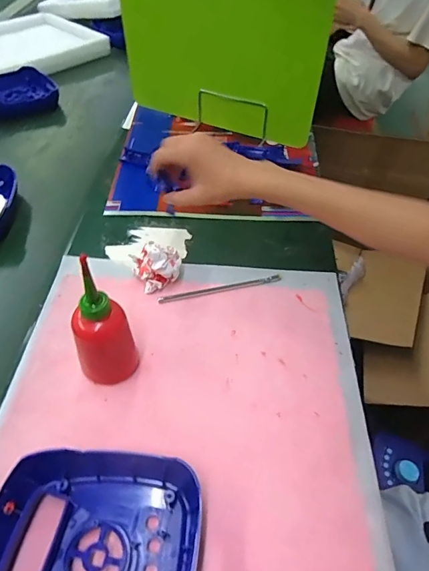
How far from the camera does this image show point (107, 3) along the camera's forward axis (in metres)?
1.188

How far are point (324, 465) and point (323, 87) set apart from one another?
1.400 metres

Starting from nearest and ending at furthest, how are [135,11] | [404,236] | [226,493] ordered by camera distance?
[226,493]
[404,236]
[135,11]

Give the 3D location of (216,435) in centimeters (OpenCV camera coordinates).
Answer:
(0.2, 16.1, 43.9)

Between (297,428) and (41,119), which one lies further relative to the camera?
(41,119)

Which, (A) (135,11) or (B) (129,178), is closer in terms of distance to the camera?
(B) (129,178)

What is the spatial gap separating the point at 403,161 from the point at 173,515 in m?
1.170

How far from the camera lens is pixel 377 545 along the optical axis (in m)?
0.380

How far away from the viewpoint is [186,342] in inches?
20.25

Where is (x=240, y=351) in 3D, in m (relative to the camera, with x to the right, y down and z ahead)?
(0.032, 0.082, 0.512)

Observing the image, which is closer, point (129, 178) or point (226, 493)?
point (226, 493)

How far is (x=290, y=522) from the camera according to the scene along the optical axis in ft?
1.294

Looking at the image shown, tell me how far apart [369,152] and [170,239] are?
81.1 cm

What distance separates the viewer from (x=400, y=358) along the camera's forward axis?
1009 mm

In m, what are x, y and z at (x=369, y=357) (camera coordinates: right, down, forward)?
(0.389, 0.181, 1.029)

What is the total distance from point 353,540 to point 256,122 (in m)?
0.726

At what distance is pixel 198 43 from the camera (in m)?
0.858

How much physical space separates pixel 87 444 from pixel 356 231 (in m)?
0.374

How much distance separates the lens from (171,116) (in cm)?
90.1

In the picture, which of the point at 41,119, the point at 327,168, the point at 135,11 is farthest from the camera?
the point at 327,168

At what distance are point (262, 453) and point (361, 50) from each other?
149.0 centimetres

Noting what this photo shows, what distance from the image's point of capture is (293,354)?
513 millimetres

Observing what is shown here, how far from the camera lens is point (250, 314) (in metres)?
0.554
